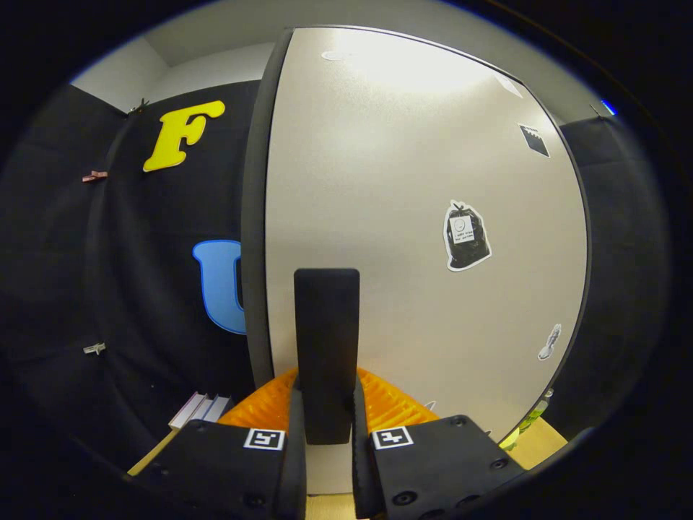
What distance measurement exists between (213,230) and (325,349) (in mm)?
592

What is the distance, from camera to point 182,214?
0.545 meters

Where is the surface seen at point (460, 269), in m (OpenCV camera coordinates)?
(0.088, 0.007, 0.167)

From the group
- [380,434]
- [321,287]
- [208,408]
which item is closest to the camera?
[380,434]

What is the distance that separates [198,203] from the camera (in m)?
0.552

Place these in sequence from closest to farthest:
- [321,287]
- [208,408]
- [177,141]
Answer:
1. [321,287]
2. [208,408]
3. [177,141]

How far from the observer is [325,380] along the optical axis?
111mm

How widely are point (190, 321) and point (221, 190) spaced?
1.430 ft

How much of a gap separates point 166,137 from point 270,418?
0.894 m

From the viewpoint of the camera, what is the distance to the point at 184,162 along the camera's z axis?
20.93 inches

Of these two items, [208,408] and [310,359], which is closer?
[310,359]

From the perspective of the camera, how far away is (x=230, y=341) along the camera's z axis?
0.576 m

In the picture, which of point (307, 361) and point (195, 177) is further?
point (195, 177)

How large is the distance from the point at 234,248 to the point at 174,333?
14.16 inches

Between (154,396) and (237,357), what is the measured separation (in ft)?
1.443

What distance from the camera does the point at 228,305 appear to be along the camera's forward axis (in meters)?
0.575

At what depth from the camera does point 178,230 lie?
545 mm

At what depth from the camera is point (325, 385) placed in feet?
0.362

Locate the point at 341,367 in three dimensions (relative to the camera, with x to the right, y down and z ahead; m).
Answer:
(-0.002, 0.064, 0.112)

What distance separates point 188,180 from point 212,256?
27.5 centimetres

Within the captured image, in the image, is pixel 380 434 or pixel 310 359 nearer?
pixel 380 434

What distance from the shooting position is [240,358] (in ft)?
1.913

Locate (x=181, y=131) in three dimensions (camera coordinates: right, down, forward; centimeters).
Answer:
(-52.1, -49.2, 51.5)
